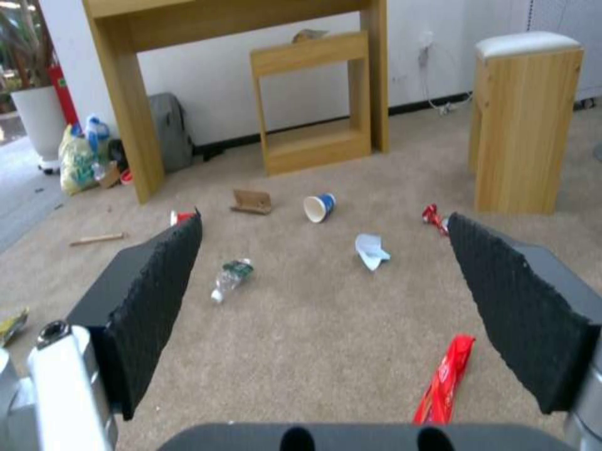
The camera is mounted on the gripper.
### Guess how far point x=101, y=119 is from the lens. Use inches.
78.6 in

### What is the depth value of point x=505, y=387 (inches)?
22.9 in

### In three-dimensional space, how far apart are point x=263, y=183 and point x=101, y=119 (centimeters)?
127.1 cm

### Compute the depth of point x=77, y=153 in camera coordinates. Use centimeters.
185.9 cm

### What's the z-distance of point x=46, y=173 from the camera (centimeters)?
232.8 cm

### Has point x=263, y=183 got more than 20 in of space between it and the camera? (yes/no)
Yes

